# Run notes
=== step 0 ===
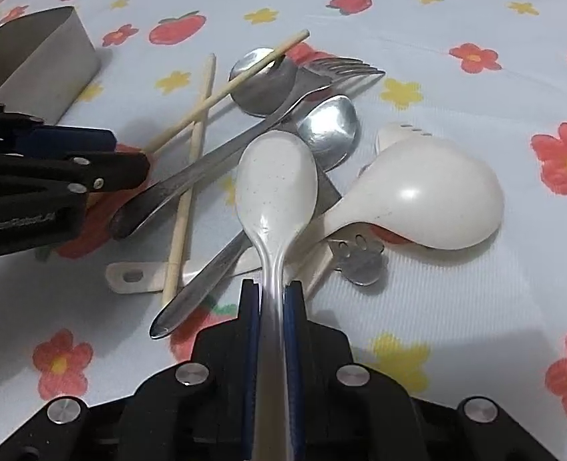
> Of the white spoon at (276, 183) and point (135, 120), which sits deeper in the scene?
point (135, 120)
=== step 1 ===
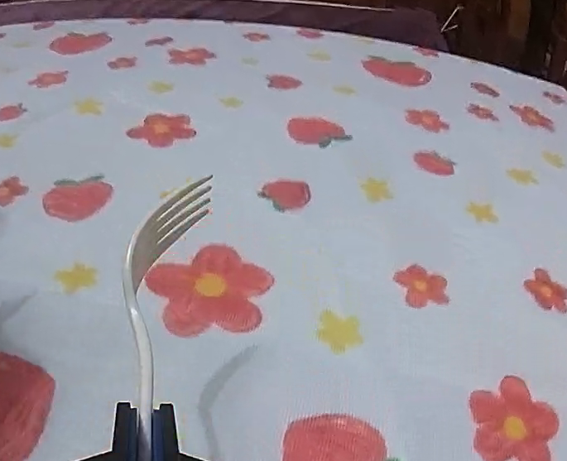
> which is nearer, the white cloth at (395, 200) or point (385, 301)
point (385, 301)
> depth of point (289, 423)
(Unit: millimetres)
217
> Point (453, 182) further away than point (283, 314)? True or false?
true
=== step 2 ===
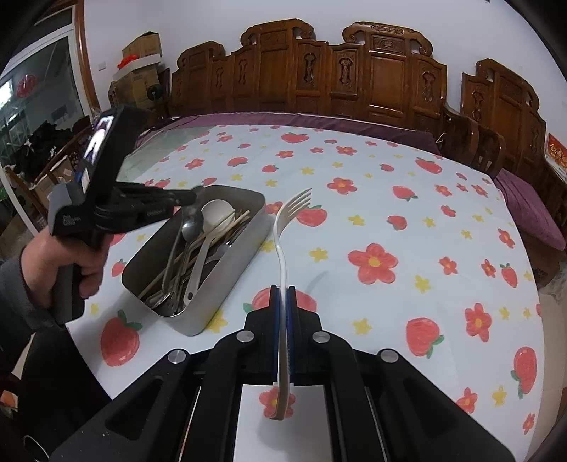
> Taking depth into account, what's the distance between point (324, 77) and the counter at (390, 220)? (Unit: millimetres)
1144
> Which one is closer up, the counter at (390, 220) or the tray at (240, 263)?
tray
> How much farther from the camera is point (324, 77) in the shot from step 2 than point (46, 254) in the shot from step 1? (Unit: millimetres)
720
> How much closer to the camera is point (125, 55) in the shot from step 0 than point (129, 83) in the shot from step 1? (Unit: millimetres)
185
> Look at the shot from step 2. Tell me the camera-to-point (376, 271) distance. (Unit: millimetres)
262
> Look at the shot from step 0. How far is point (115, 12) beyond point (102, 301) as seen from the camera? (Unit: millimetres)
176
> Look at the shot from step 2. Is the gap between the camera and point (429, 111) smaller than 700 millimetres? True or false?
false
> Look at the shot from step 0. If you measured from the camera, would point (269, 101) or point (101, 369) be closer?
point (101, 369)
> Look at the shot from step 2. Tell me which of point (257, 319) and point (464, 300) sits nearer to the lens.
point (257, 319)
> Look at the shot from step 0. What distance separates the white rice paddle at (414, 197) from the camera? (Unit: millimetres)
144
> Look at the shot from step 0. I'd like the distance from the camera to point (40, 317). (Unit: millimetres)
173
